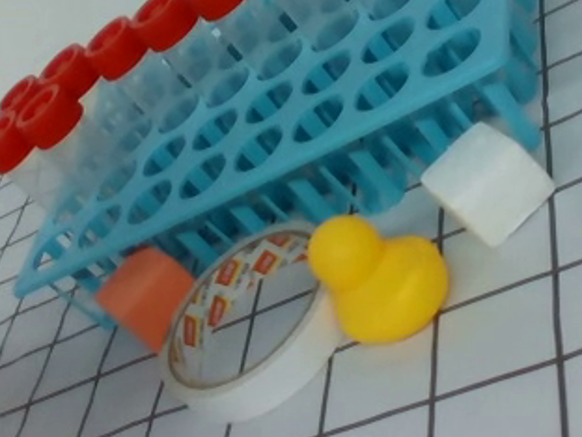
**Question:** What distance separates the surface at (398,99) from the camera?
**Answer:** 41.6 centimeters

**Question:** How far would I have to move to get from the surface at (459,344) to the surface at (144,176) in a straight line?
**Answer:** 18.6 centimeters

**Question:** Distance of the surface at (275,176) from the lens?
**Answer:** 44.1 centimeters

**Question:** is the surface at (459,344) further away than 87 centimeters from cam
Answer yes or no.
**Answer:** no

**Question:** How far off is the surface at (144,176) from whoever took this picture?
**Answer:** 50.8 centimeters

**Question:** How far from the camera would you say the surface at (439,264) is?
**Answer:** 39.6 centimeters

